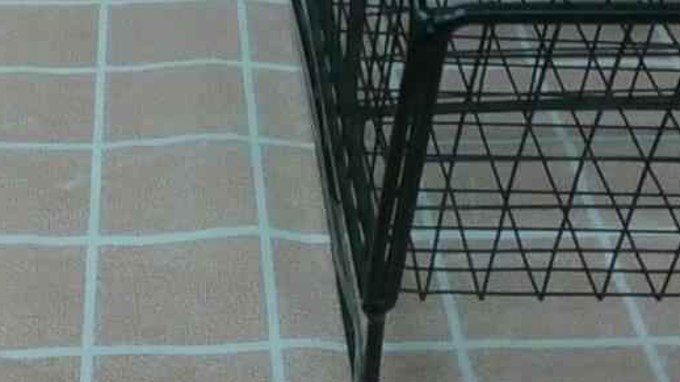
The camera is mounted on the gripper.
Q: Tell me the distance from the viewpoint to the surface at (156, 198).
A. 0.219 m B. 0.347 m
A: B. 0.347 m
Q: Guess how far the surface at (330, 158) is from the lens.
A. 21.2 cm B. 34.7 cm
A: B. 34.7 cm
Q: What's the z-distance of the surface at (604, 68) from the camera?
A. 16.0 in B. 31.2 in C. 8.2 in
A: A. 16.0 in
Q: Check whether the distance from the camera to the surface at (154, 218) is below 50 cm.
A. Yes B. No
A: A. Yes
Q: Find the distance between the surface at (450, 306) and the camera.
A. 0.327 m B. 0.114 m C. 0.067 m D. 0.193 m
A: A. 0.327 m
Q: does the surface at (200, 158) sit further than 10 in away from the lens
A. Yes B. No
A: A. Yes
